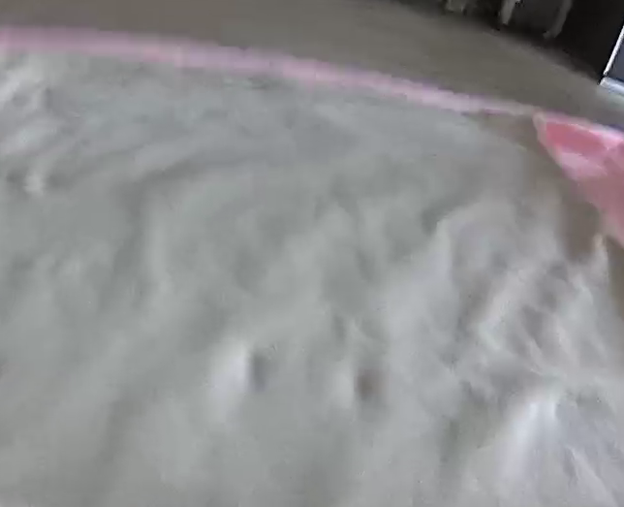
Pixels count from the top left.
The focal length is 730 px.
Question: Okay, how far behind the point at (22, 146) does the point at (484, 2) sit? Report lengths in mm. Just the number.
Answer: 2030

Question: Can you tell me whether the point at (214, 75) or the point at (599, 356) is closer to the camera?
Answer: point at (599, 356)

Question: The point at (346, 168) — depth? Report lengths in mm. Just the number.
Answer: 418

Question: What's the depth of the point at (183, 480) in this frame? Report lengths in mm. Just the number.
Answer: 219

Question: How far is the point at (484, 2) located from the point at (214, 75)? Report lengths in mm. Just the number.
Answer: 2171

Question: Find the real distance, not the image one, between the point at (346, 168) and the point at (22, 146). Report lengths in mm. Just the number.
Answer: 180

